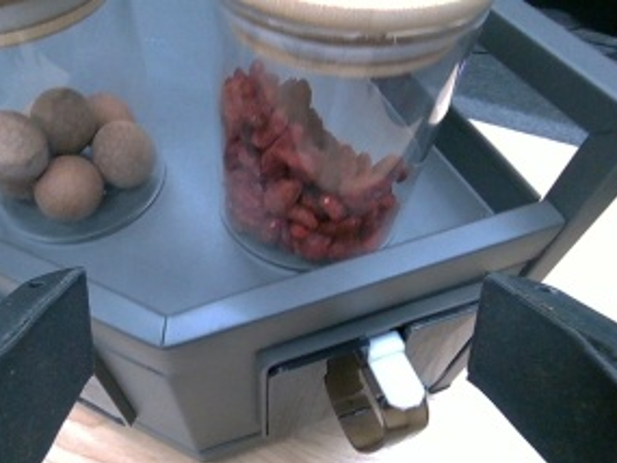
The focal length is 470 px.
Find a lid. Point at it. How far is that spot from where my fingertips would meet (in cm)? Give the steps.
Where the fingertips would meet: at (276, 286), depth ≈ 11.2 cm
Lid: at (336, 37), depth ≈ 8.8 cm
Ahead = object depth - fingertip depth = 8.8 - 11.2 = -2.4 cm
Right of the fingertips ≈ 0.9 cm
Down from the fingertips ≈ -4.8 cm
Distance = √(ahead² + right² + down²) = √((-2.4)² + 0.9² + (-4.8)²) = 5.4 cm
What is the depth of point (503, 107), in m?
1.431
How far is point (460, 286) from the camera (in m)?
0.152
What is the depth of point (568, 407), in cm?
7.1
